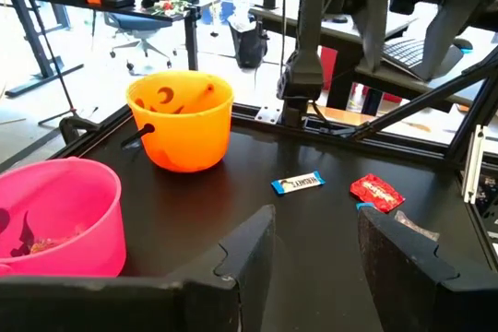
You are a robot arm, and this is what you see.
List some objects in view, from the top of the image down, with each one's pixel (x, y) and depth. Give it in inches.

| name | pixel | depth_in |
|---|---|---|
| office chair | [142, 29] | 106.9 |
| orange bucket | [183, 118] | 17.3 |
| Hershey's candy bar | [313, 179] | 21.9 |
| red candy wrapper | [370, 188] | 21.6 |

